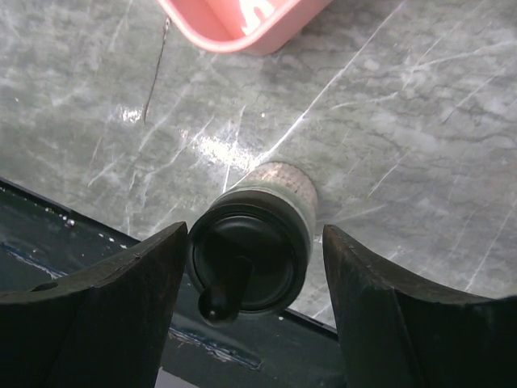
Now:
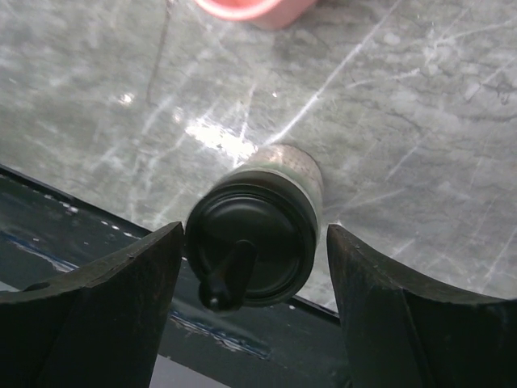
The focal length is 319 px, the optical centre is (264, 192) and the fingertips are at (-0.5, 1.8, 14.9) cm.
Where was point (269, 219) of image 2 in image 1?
[264, 236]
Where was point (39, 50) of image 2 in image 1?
[43, 72]
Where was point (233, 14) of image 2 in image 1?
[221, 47]
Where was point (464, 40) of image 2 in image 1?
[438, 66]
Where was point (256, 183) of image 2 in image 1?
[251, 203]
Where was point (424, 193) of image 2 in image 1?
[405, 209]
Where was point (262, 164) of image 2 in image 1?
[257, 183]
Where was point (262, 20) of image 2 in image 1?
[250, 49]
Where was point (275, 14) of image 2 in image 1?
[262, 44]
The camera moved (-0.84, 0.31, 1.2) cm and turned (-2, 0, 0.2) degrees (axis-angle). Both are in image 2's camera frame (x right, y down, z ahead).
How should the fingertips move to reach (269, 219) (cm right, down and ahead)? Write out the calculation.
Same point in image 1: (264, 236)
Lens distortion: small
With the camera's turn undone = (264, 236) rotated by (2, 0, -0.2) degrees = (264, 225)
Shift in y = 225 - 219 = 6 px, too small to triangulate
Estimated depth ≈ 13.2 cm
Right of the camera = (x - centre x) * depth / focal length = (269 - 264) * 13.2 / 319 = 0.2 cm
Down from the camera = (y - centre y) * depth / focal length = (219 - 192) * 13.2 / 319 = 1.1 cm
Offset = (right, down, depth) - fingertips = (0.2, 1.1, 13.2) - (-0.5, 1.8, 14.9) = (0.7, -0.7, -1.7) cm
Between the fingers? maybe
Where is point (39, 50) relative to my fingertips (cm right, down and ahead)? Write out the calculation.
Same point in image 1: (43, 72)
Lens distortion: small
With the camera's turn undone = (43, 72) rotated by (2, 0, -0.2) degrees = (39, 60)
Shift in y = 60 - 50 = 10 px
Pixels from centre = 60 - 192 = -132 px
Depth = (focal length * move down - pixels from centre * move ahead) / shift = (319 * 0.31 - (-132) * 1.2) / 10 = (98.89 - (-158.4)) / 10 = 257.29 / 10 = 25.7 cm
Right of the camera ≈ -18.4 cm
Down from the camera ≈ -11.6 cm
Offset = (right, down, depth) - fingertips = (-18.4, -11.6, 25.7) - (-0.5, 1.8, 14.9) = (-17.9, -13.4, 10.8) cm
Between the fingers? no
